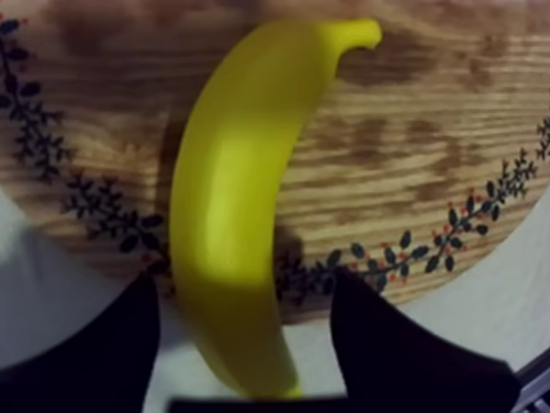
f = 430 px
Question: If I'm looking through this camera, how far away is point x=313, y=234 (inches)?
Answer: 6.9 in

Question: Taking point x=141, y=68 as the closer one, how much farther is point x=176, y=368 (inches)?
Answer: 1.6 in

Question: What's the depth to point x=244, y=80 (inches)?
Answer: 4.9 in

Question: When you look at this picture and think about how far things are from the camera, which would you say is nearer, point x=356, y=32 or point x=231, y=65?
Answer: point x=231, y=65

Question: From where this photo was taken, how far away is point x=167, y=134 (inches)?
Answer: 6.0 in

